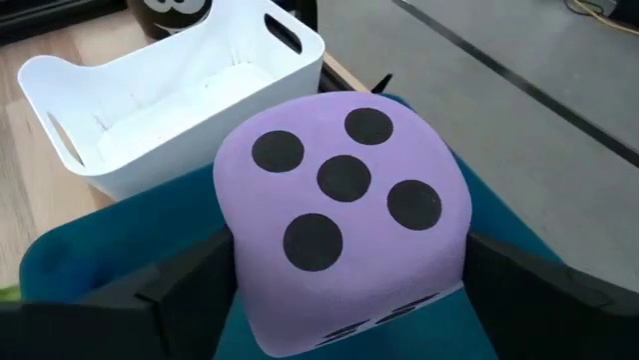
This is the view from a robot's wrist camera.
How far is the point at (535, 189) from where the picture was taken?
About 1308 mm
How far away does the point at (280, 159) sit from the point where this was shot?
About 100 mm
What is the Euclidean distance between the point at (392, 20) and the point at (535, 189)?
About 1266 mm
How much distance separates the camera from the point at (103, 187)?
About 199 mm
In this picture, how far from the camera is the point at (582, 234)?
About 1203 mm
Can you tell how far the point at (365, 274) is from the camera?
About 85 mm
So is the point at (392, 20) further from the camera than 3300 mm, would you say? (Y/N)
N
